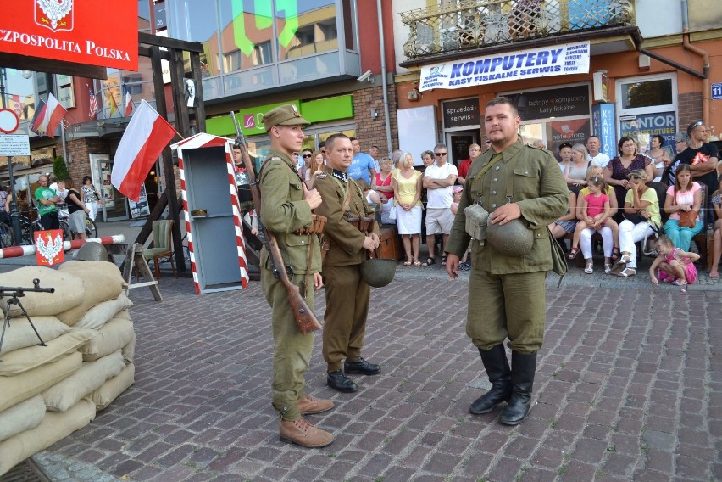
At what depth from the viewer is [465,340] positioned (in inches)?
222

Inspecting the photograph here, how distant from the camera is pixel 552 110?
14508 millimetres

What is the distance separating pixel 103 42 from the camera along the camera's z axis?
679cm

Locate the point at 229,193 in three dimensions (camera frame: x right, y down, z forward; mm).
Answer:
(-2071, -753, 9516)

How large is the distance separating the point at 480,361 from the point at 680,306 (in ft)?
8.94

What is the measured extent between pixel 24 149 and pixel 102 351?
9.71 m

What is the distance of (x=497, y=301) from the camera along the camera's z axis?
3922 mm

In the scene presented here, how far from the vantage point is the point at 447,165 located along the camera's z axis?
9.93m

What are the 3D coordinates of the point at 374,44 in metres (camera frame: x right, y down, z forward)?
(0.36, -5.33, 16.45)

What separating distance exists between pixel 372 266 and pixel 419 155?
11986mm

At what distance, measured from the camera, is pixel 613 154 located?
1357 cm

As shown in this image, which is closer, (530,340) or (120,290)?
(530,340)

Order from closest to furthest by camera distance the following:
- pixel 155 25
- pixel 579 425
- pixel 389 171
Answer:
1. pixel 579 425
2. pixel 389 171
3. pixel 155 25

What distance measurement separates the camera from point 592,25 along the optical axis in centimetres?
1288

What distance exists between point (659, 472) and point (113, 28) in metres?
6.81

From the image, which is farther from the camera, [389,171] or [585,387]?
[389,171]

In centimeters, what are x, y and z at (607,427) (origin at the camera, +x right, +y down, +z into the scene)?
(149, 113, 368)

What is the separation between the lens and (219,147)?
934 cm

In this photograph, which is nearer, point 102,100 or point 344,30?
point 344,30

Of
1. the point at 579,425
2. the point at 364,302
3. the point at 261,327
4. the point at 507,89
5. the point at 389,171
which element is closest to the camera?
the point at 579,425

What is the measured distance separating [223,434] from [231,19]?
16810 millimetres

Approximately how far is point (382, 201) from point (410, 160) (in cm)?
93

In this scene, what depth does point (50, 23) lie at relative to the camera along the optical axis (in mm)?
6152
